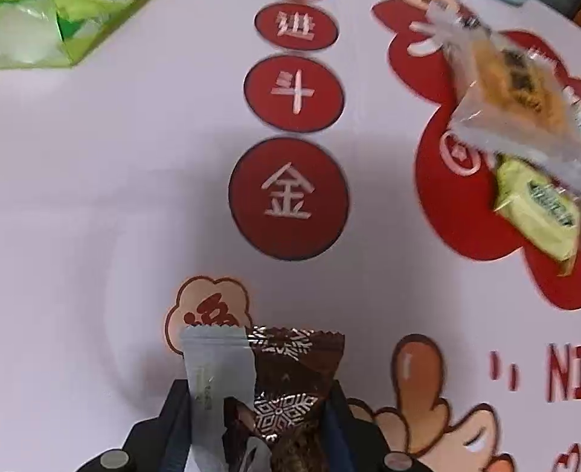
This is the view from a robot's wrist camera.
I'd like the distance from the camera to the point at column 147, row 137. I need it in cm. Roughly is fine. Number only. 17
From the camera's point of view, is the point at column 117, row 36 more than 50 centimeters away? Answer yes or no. No.
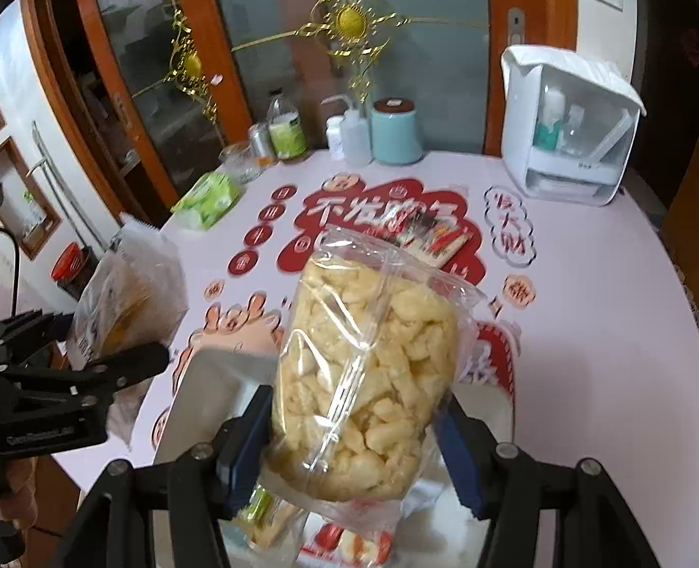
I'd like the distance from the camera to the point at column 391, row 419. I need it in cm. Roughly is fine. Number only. 9
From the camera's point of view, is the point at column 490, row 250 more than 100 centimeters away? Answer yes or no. No.
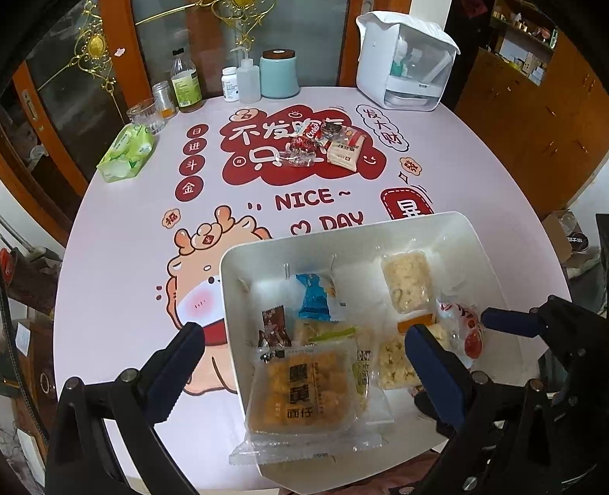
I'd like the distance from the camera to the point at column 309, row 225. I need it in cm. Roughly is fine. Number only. 35
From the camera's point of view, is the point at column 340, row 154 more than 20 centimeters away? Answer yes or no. Yes.
